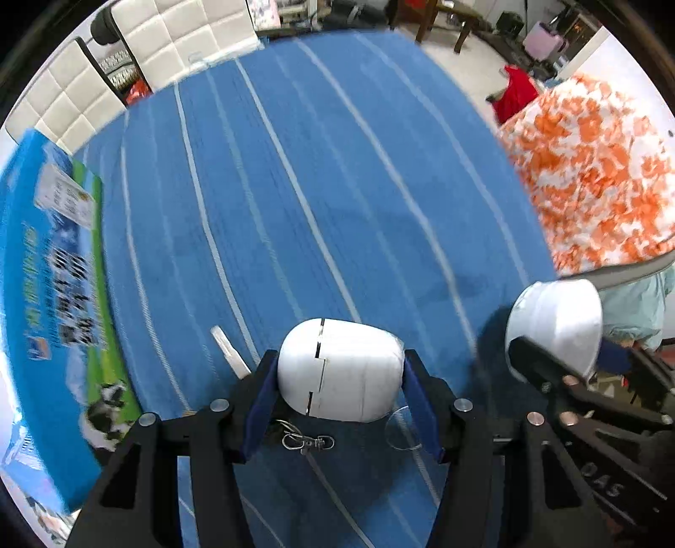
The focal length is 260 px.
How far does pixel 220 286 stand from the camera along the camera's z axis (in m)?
0.163

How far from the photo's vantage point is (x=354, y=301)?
169 millimetres

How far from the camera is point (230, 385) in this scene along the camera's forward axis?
15.7 centimetres

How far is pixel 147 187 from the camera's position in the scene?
16.5 centimetres

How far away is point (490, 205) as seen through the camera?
185 millimetres

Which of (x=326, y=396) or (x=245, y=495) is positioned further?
(x=245, y=495)

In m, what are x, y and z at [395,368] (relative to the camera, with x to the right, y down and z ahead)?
(0.024, 0.035, 0.105)

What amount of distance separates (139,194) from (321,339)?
203 millimetres

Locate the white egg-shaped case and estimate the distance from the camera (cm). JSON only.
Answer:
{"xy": [340, 371], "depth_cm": 10.4}

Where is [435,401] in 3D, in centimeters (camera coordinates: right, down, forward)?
(3.3, 4.0, 8.0)

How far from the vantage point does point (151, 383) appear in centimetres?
15.1

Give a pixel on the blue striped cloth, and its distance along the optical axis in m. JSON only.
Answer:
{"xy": [295, 190], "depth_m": 0.173}

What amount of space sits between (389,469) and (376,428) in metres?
0.043

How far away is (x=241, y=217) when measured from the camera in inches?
6.62

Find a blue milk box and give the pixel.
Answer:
[47, 274]

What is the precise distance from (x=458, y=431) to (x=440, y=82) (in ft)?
0.974

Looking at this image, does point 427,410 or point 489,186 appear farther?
point 489,186

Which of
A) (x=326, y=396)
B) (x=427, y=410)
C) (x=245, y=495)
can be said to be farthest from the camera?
(x=245, y=495)

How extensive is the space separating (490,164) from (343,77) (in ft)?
0.519

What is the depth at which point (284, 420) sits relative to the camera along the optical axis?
16.0 centimetres
